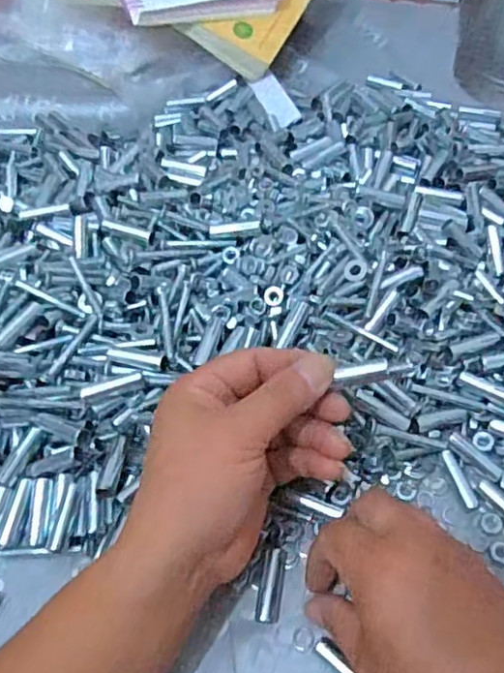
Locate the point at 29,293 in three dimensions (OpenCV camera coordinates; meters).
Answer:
(-0.154, -0.030, 0.450)

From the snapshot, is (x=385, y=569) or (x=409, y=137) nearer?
(x=385, y=569)

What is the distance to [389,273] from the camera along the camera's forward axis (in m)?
0.43

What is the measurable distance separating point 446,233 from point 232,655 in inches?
12.92

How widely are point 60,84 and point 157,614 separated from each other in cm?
56.0

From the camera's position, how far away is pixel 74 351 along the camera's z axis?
0.43m

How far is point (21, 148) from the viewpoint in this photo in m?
0.60

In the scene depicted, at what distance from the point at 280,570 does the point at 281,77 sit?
503 mm

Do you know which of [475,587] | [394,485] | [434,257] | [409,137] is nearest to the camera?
[475,587]

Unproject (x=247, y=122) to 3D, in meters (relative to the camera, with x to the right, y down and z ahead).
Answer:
(-0.003, -0.202, 0.594)

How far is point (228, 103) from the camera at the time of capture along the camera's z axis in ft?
2.02

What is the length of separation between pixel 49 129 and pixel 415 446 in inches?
18.28

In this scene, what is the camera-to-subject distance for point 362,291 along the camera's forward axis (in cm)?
42.2

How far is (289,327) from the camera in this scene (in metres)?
0.40

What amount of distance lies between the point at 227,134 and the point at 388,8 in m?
0.30

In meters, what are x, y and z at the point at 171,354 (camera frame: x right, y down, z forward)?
(-0.052, 0.012, 0.418)

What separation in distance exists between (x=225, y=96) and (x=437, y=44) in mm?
256

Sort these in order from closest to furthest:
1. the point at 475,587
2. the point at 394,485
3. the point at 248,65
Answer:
the point at 475,587, the point at 394,485, the point at 248,65

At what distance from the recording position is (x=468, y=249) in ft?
1.54

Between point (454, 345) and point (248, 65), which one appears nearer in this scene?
point (454, 345)

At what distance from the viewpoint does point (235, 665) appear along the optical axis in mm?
335

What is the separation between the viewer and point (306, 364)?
315 millimetres

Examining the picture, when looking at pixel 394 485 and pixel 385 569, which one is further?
pixel 394 485
